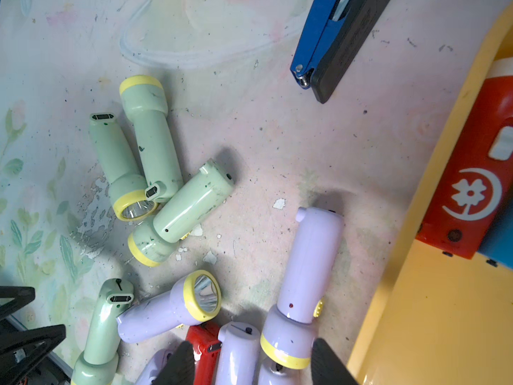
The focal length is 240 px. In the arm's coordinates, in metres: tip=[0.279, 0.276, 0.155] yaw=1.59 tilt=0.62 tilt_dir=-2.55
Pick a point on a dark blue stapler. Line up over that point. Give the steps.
Dark blue stapler: pixel (343, 17)
Where the gripper would land: (295, 286)
Offset right in the picture ≈ 0.039 m
Offset up in the picture ≈ 0.196 m
Picture right, in the arm's axes = (cos(yaw), sin(yaw)) = (cos(1.59), sin(1.59)) = (-0.019, 1.000)
Picture up, in the arm's axes = (-sin(yaw), cos(yaw)) = (-1.000, -0.019)
Move = offset right × picture right + offset up × picture up = 0.039 × (-0.019, 1.000) + 0.196 × (-1.000, -0.019) = (-0.197, 0.035) m
Goal = tip + move = (0.279, 0.276) + (-0.197, 0.035) = (0.082, 0.311) m
Length of the move = √((-0.197)² + 0.035²) = 0.200 m
Lined up before moving (within 0.02 m)? 0.200 ≥ 0.02, so no
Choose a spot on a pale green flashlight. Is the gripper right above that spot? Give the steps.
Pale green flashlight: pixel (155, 237)
Where the gripper would land: (295, 286)
Offset right in the picture ≈ -0.138 m
Offset up in the picture ≈ 0.034 m
Picture right, in the arm's axes = (cos(yaw), sin(yaw)) = (cos(1.59), sin(1.59)) = (-0.019, 1.000)
Picture up, in the arm's axes = (-sin(yaw), cos(yaw)) = (-1.000, -0.019)
Move = offset right × picture right + offset up × picture up = -0.138 × (-0.019, 1.000) + 0.034 × (-1.000, -0.019) = (-0.031, -0.139) m
Goal = tip + move = (0.279, 0.276) + (-0.031, -0.139) = (0.248, 0.137) m
Length of the move = √((-0.031)² + (-0.139)²) = 0.142 m
Lined up (within 0.02 m)? 0.142 ≥ 0.02, so no
